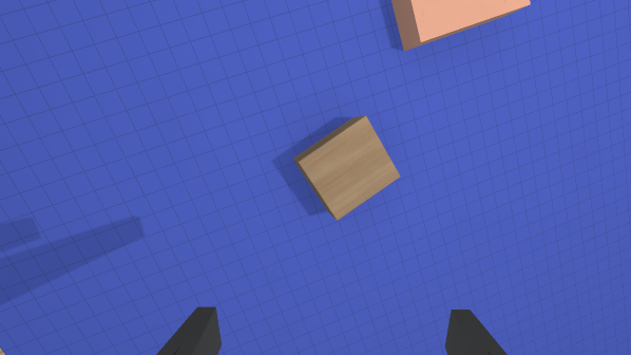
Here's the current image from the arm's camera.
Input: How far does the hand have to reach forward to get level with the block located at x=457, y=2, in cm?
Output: 20.1 cm
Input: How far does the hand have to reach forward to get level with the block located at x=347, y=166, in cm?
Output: 16.3 cm
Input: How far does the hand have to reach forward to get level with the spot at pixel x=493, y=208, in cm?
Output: 21.6 cm
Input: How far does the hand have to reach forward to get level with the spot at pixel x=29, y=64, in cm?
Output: 16.2 cm
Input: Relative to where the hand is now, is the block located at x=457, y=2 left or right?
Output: right
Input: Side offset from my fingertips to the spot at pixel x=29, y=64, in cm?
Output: left 17.7 cm
